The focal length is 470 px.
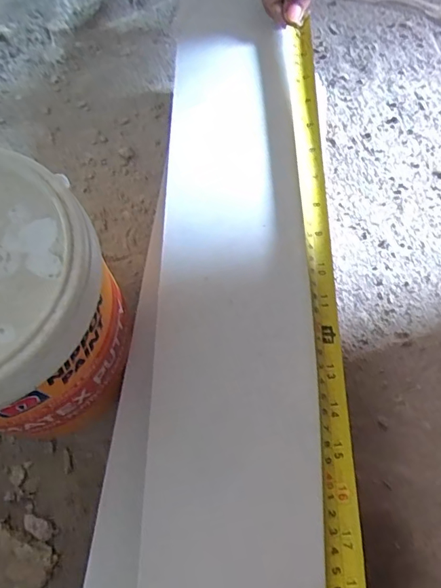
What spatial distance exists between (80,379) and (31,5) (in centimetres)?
42.2

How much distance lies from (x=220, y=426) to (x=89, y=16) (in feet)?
1.580

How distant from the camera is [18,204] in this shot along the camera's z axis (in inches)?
10.37

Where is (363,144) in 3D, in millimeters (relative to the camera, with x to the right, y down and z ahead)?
(145, -150, 474)

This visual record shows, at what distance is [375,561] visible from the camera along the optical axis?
33.4 centimetres

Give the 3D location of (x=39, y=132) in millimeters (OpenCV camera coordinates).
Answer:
(-189, -168, 497)

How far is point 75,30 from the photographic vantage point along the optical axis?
1.764ft

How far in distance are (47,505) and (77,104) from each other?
0.389 metres

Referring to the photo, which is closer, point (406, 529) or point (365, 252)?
point (406, 529)

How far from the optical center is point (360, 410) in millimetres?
370

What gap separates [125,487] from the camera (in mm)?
324

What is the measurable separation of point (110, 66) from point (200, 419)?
0.412 m

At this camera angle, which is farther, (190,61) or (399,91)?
(399,91)

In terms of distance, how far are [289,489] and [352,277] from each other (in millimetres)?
203

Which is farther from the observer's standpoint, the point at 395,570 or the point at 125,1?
the point at 125,1

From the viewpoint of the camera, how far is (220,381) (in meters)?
0.313

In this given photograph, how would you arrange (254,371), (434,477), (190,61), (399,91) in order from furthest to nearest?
1. (399,91)
2. (190,61)
3. (434,477)
4. (254,371)

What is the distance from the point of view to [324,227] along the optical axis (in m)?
0.355

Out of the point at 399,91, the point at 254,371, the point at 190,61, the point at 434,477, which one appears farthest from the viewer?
the point at 399,91

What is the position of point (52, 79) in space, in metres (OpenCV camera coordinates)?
(-0.183, -0.233, 0.520)

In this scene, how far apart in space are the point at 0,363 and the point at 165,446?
120 mm

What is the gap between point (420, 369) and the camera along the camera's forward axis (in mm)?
384

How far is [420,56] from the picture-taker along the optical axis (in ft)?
1.706
